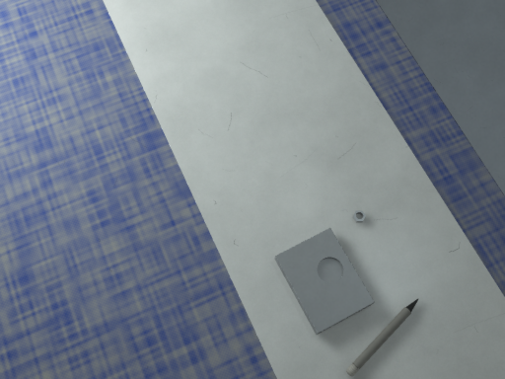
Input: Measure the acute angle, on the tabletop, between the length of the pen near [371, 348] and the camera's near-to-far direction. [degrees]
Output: 47
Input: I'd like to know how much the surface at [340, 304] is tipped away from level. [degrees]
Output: 0
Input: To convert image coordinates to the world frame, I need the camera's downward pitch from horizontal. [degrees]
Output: 69
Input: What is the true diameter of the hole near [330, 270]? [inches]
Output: 1
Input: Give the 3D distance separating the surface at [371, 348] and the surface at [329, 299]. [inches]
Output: 2
